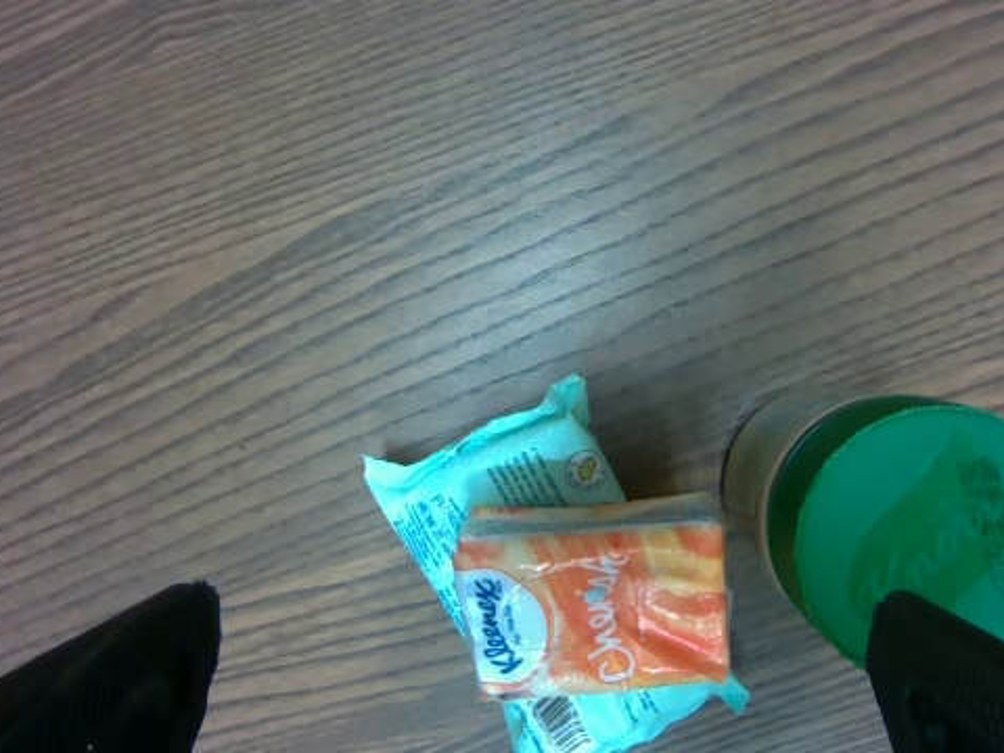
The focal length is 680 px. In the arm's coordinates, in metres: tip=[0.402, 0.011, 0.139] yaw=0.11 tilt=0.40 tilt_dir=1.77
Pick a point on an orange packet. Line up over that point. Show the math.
Orange packet: at (588, 582)
Going straight down, the gripper lands at: (562, 479)
Error right in the picture ~ 0.007 m
Error up in the picture ~ -0.021 m
Picture right, in the arm's axes = (cos(yaw), sin(yaw)) = (cos(0.11), sin(0.11)) = (0.994, 0.110)
Picture up, in the arm's axes = (-sin(yaw), cos(yaw)) = (-0.110, 0.994)
Move = error right * picture right + error up * picture up = 0.007 * (0.994, 0.110) + (-0.021) * (-0.110, 0.994) = (0.009, -0.020) m
Target = tip + move = (0.402, 0.011) + (0.009, -0.020) = (0.411, -0.009) m
Distance to move = sqrt(0.009**2 + (-0.020)**2) = 0.022 m
Lined up already (within 0.02 m)? 0.022 >= 0.02, so no
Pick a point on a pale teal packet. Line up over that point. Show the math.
Pale teal packet: at (528, 461)
Going straight down, the gripper lands at: (562, 479)
Error right in the picture ~ -0.010 m
Error up in the picture ~ 0.005 m
Picture right, in the arm's axes = (cos(yaw), sin(yaw)) = (cos(0.11), sin(0.11)) = (0.994, 0.110)
Picture up, in the arm's axes = (-sin(yaw), cos(yaw)) = (-0.110, 0.994)
Move = error right * picture right + error up * picture up = -0.010 * (0.994, 0.110) + 0.005 * (-0.110, 0.994) = (-0.010, 0.004) m
Target = tip + move = (0.402, 0.011) + (-0.010, 0.004) = (0.392, 0.015) m
Distance to move = sqrt((-0.010)**2 + 0.004**2) = 0.011 m
Lined up already (within 0.02 m)? 0.011 < 0.02, so yes
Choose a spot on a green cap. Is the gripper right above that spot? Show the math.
Green cap: at (942, 511)
Going straight down, the gripper lands at: (562, 479)
Error right in the picture ~ 0.085 m
Error up in the picture ~ 0.004 m
Picture right, in the arm's axes = (cos(yaw), sin(yaw)) = (cos(0.11), sin(0.11)) = (0.994, 0.110)
Picture up, in the arm's axes = (-sin(yaw), cos(yaw)) = (-0.110, 0.994)
Move = error right * picture right + error up * picture up = 0.085 * (0.994, 0.110) + 0.004 * (-0.110, 0.994) = (0.084, 0.013) m
Target = tip + move = (0.402, 0.011) + (0.084, 0.013) = (0.486, 0.024) m
Distance to move = sqrt(0.084**2 + 0.013**2) = 0.085 m
Lined up (within 0.02 m)? 0.085 >= 0.02, so no
